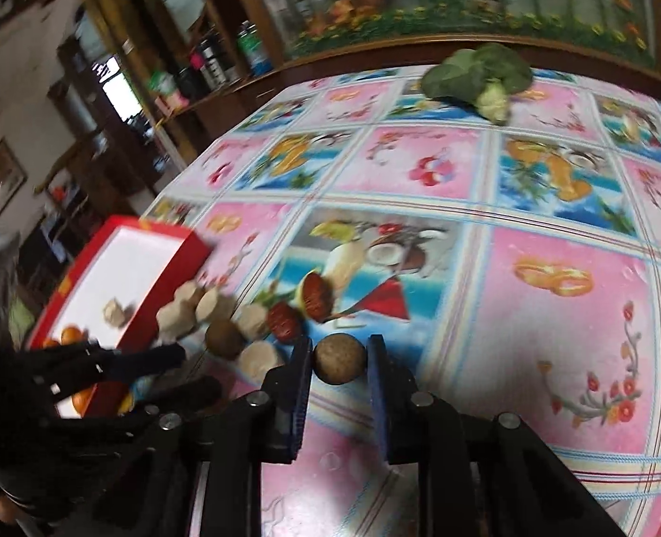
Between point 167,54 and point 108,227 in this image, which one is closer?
point 108,227

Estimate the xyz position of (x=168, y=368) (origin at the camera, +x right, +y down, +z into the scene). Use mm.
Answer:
(-109, 67, 165)

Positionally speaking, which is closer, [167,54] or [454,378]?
[454,378]

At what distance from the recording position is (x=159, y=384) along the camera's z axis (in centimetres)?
18.0

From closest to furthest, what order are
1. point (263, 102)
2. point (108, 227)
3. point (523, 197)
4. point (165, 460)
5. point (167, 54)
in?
point (165, 460)
point (523, 197)
point (108, 227)
point (263, 102)
point (167, 54)

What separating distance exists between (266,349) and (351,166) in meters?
0.194

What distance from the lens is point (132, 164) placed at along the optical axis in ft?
3.302

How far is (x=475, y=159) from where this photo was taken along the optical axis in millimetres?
221

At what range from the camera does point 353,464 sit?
0.114 meters

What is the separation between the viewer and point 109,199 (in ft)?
3.048

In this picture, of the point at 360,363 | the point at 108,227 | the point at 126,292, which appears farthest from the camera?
the point at 108,227

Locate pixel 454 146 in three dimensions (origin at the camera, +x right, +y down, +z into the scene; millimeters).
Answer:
(117, -117, 242)

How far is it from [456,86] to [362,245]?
237 millimetres

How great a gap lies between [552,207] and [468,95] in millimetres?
175

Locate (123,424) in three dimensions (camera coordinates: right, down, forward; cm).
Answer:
(-9.3, 6.9, 9.0)

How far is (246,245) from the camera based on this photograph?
9.70 inches

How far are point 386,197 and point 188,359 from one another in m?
0.195

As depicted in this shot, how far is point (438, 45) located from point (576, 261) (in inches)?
43.47

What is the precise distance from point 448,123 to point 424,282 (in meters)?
0.216

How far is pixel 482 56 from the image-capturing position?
9.00 inches

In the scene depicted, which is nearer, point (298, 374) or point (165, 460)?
point (165, 460)

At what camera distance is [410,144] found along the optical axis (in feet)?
0.874

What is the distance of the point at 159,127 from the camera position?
5.504 ft
